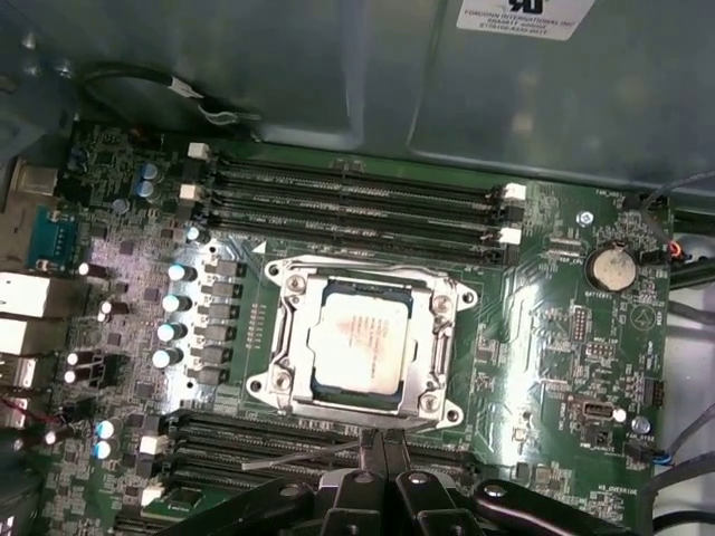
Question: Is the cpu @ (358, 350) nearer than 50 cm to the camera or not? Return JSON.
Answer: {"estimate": true}

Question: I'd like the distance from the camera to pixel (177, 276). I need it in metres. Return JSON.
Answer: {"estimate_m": 0.210}

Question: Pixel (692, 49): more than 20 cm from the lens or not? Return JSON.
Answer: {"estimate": false}

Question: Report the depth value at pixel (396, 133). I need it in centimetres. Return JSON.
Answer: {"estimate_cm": 19.6}

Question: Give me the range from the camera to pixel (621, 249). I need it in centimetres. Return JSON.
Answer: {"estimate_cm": 20.8}

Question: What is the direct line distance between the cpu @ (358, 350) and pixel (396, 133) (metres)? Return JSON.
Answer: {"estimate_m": 0.099}

